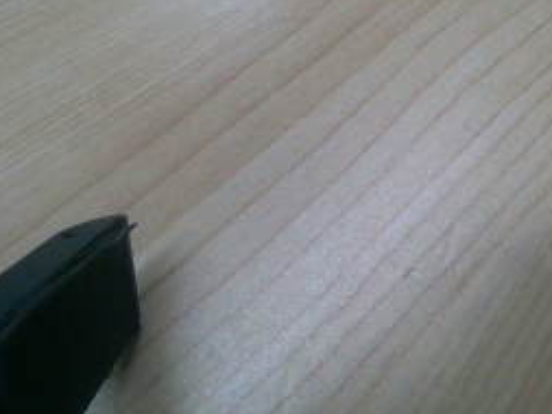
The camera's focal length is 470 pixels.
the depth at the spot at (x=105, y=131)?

12.0 cm

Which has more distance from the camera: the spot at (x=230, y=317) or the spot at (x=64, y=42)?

The spot at (x=64, y=42)

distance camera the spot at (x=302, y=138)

11.5 cm

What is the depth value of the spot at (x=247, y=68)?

12.6 cm

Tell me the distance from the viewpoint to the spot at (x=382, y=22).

12.9 cm

